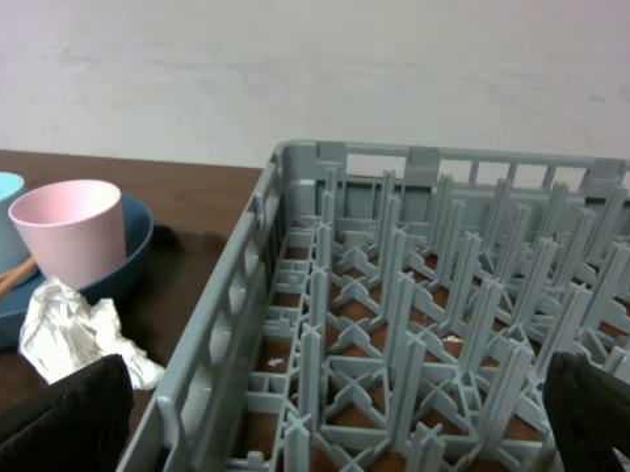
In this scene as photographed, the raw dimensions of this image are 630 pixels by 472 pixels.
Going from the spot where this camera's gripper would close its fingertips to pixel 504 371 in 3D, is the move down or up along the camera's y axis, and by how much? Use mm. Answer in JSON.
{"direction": "down", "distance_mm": 38}

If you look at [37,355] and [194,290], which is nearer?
[37,355]

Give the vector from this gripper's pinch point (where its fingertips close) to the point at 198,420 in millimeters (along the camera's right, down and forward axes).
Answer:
(-56, 51, 103)

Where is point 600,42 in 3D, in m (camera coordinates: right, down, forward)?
(0.339, -0.230, 0.489)

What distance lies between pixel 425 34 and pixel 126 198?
0.391 meters

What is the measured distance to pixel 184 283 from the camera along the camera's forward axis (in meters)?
0.389

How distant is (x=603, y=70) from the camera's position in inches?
19.82

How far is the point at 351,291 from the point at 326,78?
12.51 inches

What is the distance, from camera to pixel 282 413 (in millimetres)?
262

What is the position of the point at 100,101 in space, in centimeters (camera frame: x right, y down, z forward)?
(-30.4, -19.1, 61.0)

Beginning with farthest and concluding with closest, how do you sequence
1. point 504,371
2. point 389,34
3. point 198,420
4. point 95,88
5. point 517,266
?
point 95,88, point 389,34, point 517,266, point 504,371, point 198,420

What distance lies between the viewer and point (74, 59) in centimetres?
58.4

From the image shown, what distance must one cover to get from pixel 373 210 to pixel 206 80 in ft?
0.994

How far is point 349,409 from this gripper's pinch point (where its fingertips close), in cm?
19.4

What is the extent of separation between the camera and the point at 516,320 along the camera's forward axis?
32.9 centimetres

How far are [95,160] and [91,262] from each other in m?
0.372

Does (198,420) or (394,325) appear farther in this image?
(394,325)

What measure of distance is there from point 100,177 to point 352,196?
0.366 m

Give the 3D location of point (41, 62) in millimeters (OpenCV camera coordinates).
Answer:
(-376, -240, 592)

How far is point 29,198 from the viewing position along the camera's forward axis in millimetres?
338

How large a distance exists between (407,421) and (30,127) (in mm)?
682

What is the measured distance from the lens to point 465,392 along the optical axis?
0.276 m

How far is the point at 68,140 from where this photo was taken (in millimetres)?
649

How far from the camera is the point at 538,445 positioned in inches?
9.61

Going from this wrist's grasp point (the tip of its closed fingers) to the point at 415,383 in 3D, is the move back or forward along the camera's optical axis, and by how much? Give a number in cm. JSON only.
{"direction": "forward", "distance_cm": 13.1}

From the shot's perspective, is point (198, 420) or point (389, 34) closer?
point (198, 420)

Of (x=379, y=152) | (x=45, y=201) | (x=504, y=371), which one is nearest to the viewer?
(x=504, y=371)
